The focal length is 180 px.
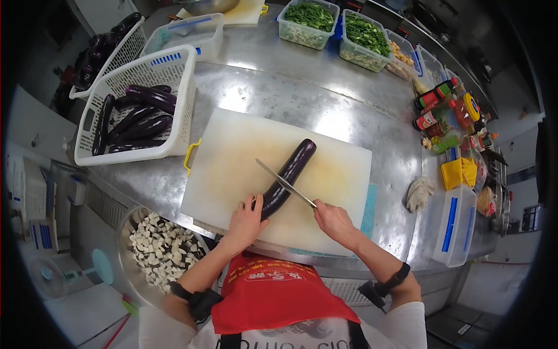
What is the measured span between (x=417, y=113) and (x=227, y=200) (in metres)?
0.91

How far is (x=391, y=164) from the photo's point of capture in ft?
1.88

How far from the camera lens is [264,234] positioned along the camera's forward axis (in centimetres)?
48.5

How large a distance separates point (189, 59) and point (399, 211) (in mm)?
857

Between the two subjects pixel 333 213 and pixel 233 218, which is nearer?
pixel 333 213

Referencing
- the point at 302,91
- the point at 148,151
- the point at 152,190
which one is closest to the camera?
the point at 148,151

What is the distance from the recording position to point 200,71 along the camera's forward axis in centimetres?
59.9

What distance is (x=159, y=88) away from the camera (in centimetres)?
52.1

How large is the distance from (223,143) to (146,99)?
0.38 m

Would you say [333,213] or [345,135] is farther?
[345,135]

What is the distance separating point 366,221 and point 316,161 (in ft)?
0.88

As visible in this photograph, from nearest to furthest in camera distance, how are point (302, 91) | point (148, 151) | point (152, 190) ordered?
1. point (148, 151)
2. point (152, 190)
3. point (302, 91)

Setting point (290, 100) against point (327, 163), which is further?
point (290, 100)

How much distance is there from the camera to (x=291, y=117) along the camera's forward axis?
0.57 m

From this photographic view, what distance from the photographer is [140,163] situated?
1.683ft

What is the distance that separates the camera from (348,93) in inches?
24.28

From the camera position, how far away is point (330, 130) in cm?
57.0

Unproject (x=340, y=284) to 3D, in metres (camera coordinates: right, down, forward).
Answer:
(0.561, 1.077, 1.268)

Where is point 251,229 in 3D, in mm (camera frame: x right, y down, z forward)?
(-60, 147, 383)

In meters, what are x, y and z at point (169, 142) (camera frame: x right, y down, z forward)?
(-0.245, -0.049, 0.351)

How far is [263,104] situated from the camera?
0.58m

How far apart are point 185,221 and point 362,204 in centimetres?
55.2

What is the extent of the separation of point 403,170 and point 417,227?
253 mm
